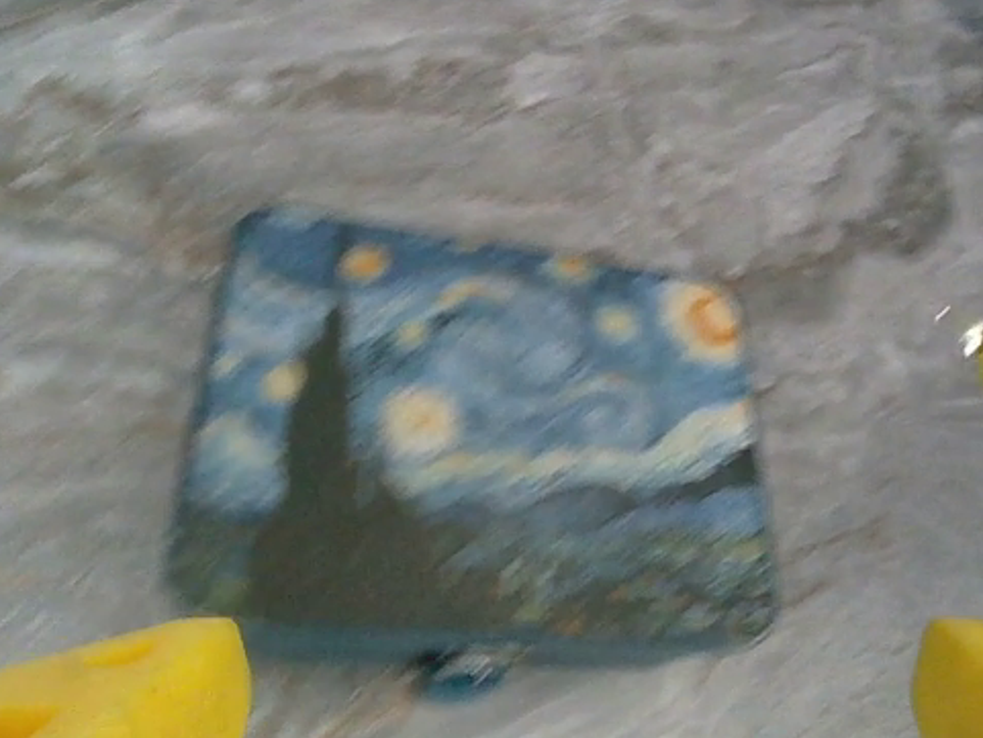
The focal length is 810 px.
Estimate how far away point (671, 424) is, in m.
0.262
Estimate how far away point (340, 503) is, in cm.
21.7
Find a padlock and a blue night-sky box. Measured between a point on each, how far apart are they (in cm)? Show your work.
Padlock: pixel (454, 673), depth ≈ 25.7 cm
Blue night-sky box: pixel (477, 432), depth ≈ 23.9 cm
Difference across the image ≈ 8.0 cm
Depth difference = 25.7 - 23.9 = 1.8 cm
Straight-line distance = √(difference across the image² + depth difference²) = √(8.0² + 1.8²) = 8.2 cm
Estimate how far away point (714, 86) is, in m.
0.462
